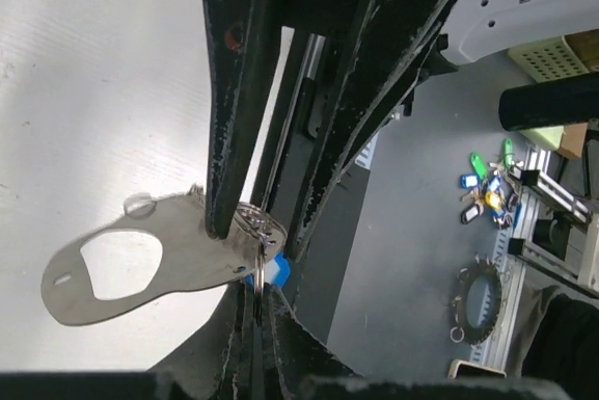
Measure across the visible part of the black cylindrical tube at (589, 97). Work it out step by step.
Actual size ≈ 6.6 cm
Endpoints: (586, 73), (592, 119)
Size in the image = sqrt((592 - 586)^2 + (119 - 73)^2) = 46 px
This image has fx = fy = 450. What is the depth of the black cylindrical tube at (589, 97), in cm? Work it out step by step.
Distance from the camera = focal length * actual size / size in the image = 450 * 6.6 / 46 = 64.6 cm
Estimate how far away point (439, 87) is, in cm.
63.9
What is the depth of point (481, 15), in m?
0.397
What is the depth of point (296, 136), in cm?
50.0
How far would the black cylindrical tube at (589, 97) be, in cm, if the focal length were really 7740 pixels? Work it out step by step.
Distance from the camera = focal length * actual size / size in the image = 7740 * 6.6 / 46 = 1110.5 cm
